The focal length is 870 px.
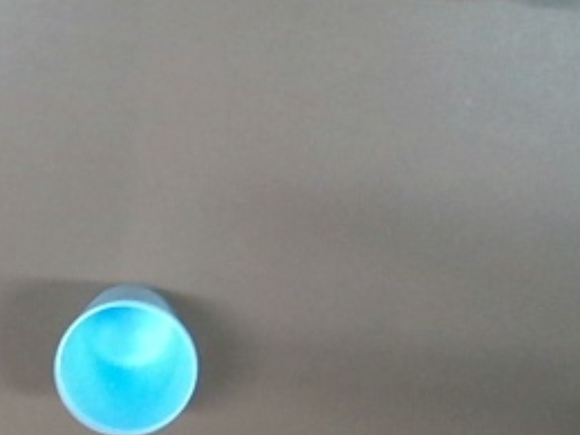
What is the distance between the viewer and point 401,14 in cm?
54.2

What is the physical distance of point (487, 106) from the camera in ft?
1.84

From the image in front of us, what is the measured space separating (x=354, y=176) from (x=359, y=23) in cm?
9.1

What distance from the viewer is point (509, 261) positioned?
0.58m

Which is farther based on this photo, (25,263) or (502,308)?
(502,308)

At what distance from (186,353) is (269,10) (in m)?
0.21

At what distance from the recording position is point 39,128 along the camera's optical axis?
514 millimetres

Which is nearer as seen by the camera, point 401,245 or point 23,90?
point 23,90

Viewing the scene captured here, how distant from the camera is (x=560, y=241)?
584 mm

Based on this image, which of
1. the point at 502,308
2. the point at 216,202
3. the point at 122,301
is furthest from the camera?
the point at 502,308

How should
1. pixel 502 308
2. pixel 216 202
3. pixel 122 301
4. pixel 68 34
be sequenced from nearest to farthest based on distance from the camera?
1. pixel 122 301
2. pixel 68 34
3. pixel 216 202
4. pixel 502 308

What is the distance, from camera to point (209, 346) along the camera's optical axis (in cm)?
55.6

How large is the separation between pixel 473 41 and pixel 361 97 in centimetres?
7.3

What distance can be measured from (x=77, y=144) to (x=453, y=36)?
0.767 ft

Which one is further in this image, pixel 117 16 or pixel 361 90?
pixel 361 90

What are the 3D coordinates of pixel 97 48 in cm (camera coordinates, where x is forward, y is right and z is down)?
(51.3, -11.5, -10.1)

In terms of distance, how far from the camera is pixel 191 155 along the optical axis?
0.53 m

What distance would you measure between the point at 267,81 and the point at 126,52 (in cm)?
8.6

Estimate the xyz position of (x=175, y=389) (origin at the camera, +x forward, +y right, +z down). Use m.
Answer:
(0.495, -0.066, 0.099)

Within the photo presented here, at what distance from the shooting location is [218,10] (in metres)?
0.52

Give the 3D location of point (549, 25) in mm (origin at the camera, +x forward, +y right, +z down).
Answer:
(559, 151, -113)

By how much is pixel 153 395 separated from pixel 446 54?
0.27 meters

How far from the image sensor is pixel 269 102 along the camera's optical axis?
53.6 centimetres
